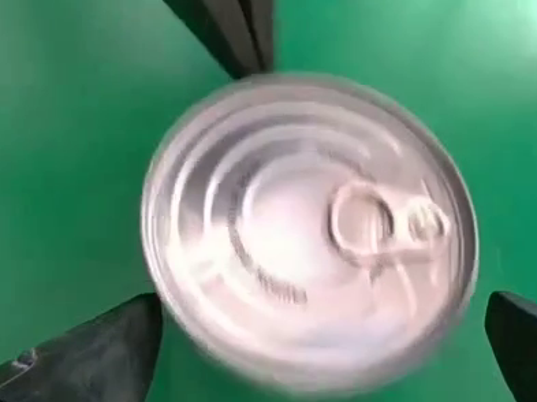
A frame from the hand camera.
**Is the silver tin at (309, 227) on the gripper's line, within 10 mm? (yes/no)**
No

